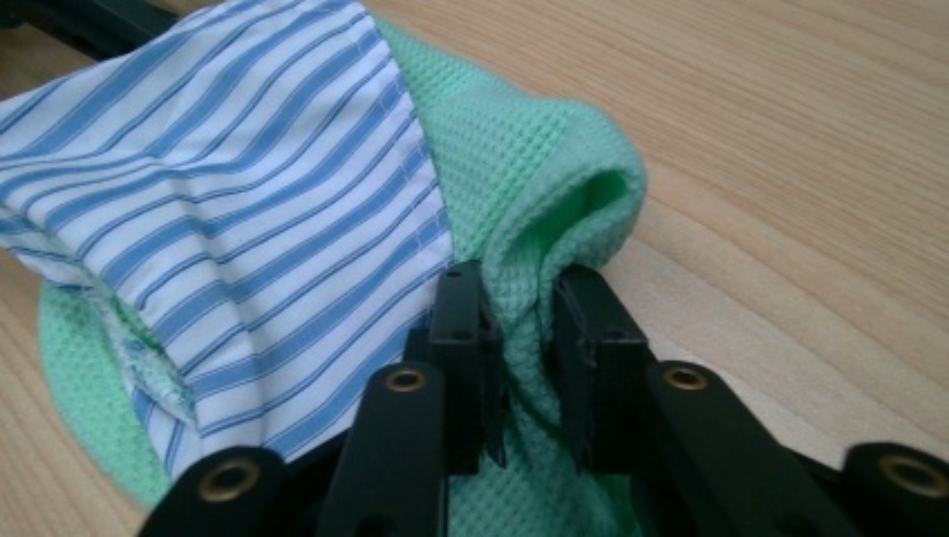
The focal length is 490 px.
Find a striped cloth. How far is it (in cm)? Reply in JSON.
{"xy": [222, 195], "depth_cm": 11.5}
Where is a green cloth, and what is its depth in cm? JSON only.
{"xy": [538, 166], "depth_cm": 8.9}
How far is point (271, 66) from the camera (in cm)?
12.8
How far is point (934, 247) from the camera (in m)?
0.120
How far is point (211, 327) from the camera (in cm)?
9.1
